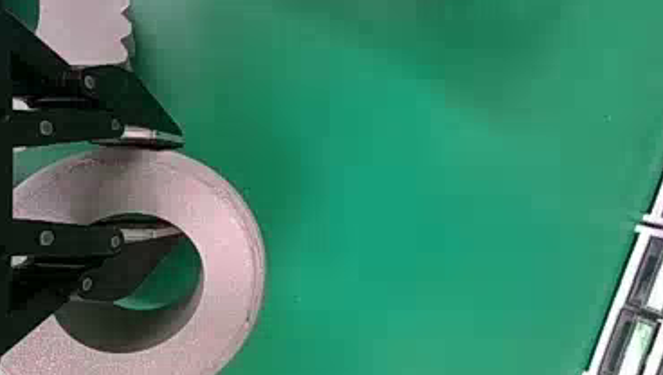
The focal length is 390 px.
I want to know how far pixel (354, 193) is from the camera. (in cm) Answer in JSON. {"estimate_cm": 25.5}
I want to know how far pixel (507, 141) is from the camera. (in cm) Answer in JSON. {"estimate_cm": 30.3}
I want to know how far pixel (436, 47) is from the camera. (in cm) Answer in JSON. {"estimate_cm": 26.4}
I want to know how far pixel (274, 161) is from the camera. (in cm) Answer in JSON. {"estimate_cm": 23.0}
I want to know how far pixel (526, 208) is from the camera. (in cm) Answer in JSON. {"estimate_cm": 32.3}
I want to know how far pixel (469, 118) is from the camera. (in cm) Answer in JSON. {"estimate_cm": 28.4}
Compute the depth of pixel (361, 298) in camera coordinates. (in cm) Answer in JSON. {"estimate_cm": 26.9}
Could you work out the distance between pixel (361, 298) and pixel (436, 47), in cm? Answer in JSON. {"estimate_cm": 18.0}
